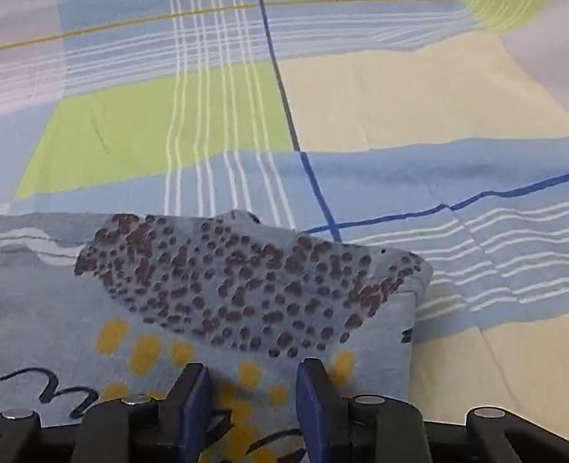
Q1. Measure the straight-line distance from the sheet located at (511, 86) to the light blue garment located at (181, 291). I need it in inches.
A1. 10.9 in

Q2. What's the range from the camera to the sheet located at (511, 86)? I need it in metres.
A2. 0.335 m

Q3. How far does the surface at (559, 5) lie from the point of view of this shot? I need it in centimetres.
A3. 32.6 cm

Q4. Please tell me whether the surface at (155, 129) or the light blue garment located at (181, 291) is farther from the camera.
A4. the surface at (155, 129)

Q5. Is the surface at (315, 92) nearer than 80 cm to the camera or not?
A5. yes

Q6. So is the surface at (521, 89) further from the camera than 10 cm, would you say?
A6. yes

